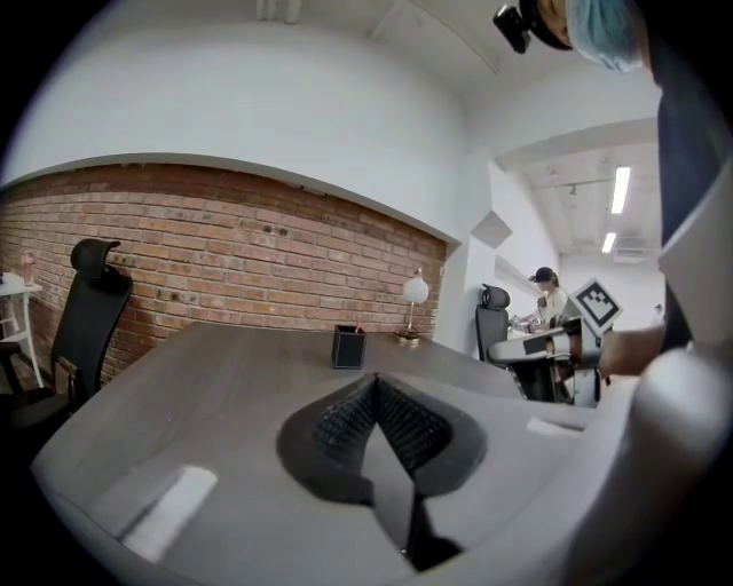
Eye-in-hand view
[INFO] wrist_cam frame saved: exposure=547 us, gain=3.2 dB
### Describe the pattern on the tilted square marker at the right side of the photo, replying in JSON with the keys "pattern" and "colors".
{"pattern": "blocky square code inside a thick dark border", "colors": ["black", "white"]}

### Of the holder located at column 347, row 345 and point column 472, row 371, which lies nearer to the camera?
the holder located at column 347, row 345

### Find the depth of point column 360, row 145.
around 70.2 cm

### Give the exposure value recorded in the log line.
547 us

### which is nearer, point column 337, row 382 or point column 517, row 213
point column 337, row 382

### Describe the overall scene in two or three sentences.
A wide fisheye view shows a dark gripper over a grey table in an office-like room, with a dark pen cup and a white-shaded lamp toward the far side. Black chairs with headrests stand near the table, and a wall is partly faced in brick. A person in a face mask leans in at the upper right, while another person in a dark cap is farther back.

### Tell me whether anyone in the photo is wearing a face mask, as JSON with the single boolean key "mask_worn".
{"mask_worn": true}

